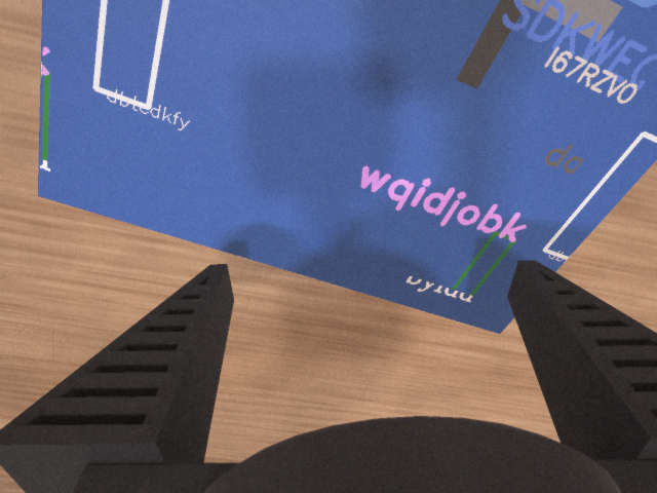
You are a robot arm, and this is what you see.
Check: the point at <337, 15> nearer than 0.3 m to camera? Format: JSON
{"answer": true}
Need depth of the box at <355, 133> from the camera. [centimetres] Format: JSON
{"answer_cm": 12.6}
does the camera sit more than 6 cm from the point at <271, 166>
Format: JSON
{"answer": true}
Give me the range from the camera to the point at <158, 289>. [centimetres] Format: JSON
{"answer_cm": 28.3}
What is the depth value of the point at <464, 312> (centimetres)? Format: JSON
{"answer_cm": 16.8}
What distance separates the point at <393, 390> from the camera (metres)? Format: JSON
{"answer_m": 0.347}
